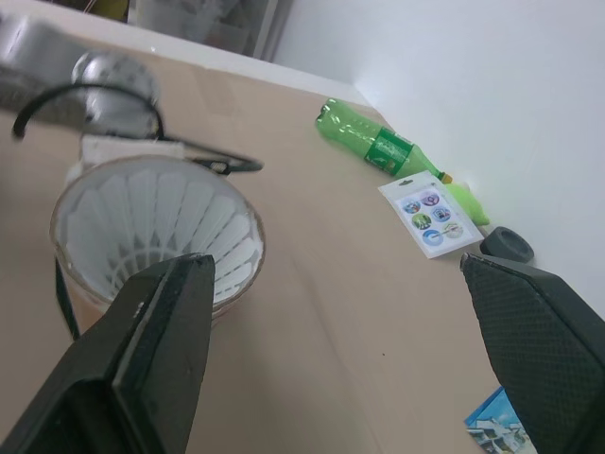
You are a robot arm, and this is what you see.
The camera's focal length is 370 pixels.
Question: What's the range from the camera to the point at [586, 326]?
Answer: 6.3 cm or so.

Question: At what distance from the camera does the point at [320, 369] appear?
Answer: About 30.0 cm from the camera.

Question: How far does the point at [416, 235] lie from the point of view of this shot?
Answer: 50.7 cm from the camera.

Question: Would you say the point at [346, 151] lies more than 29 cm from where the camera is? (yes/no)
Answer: Yes.

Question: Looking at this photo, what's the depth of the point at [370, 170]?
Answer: Its depth is about 59.6 cm.

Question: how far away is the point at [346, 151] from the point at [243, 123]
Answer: roughly 17.4 cm

